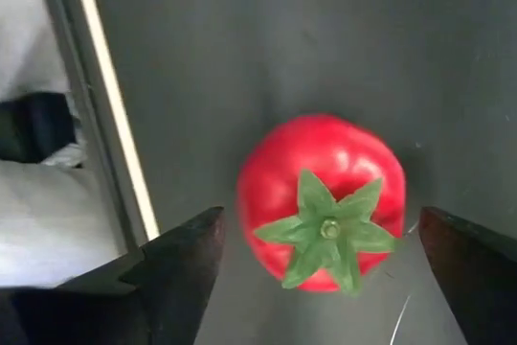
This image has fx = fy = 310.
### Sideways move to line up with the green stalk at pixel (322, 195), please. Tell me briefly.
Close to 0.4 centimeters left.

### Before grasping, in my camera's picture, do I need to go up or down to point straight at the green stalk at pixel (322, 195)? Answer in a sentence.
The gripper should go up.

